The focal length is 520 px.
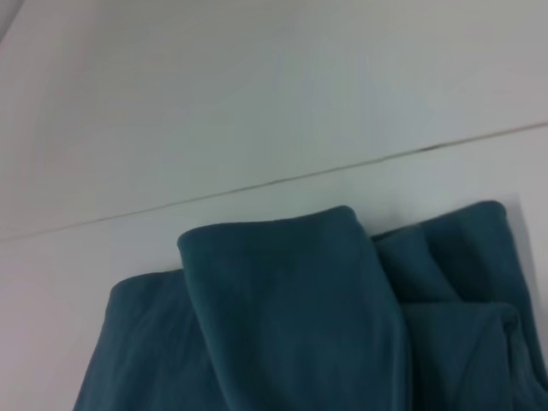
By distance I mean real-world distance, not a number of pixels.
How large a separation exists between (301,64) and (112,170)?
7.87 inches

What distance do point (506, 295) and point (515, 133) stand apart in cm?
9.9

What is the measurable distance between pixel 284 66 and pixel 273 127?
0.066m

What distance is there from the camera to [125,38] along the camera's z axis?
0.620 metres

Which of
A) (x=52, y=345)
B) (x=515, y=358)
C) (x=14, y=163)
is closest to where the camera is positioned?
(x=515, y=358)

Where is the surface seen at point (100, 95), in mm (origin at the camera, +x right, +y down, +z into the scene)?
(-197, -123, 576)

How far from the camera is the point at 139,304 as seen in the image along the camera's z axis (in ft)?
1.031

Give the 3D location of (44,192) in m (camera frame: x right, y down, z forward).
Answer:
(-0.235, -0.015, 0.524)

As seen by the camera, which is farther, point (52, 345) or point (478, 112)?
point (52, 345)

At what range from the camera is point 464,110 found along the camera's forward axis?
31.5 centimetres

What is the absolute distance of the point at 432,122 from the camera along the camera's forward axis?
32.3 centimetres

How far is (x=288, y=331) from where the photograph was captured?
0.777 feet

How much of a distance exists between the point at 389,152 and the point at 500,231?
9.4cm

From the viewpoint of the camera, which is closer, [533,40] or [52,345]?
[533,40]

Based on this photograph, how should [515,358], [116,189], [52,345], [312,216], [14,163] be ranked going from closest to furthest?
[515,358], [312,216], [52,345], [116,189], [14,163]

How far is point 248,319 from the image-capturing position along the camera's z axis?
246 millimetres

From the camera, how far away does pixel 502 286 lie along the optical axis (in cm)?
24.4

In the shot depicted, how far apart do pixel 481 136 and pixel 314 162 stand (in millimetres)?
108

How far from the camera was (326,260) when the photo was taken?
0.257 m

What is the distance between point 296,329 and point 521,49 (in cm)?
22.2

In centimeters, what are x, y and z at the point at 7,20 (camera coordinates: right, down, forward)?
(-45.2, -31.1, 86.8)

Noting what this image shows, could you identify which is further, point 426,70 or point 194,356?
point 426,70

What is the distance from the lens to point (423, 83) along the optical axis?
0.344 metres
